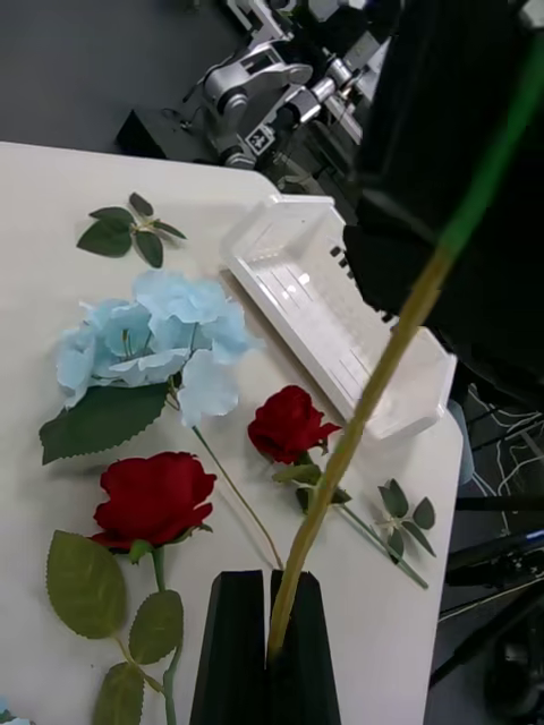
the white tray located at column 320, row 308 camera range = 76.4cm
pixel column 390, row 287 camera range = 12.3cm
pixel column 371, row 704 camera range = 39.2cm
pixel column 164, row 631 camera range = 27.6cm
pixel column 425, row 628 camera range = 50.1cm
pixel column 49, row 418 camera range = 33.5cm
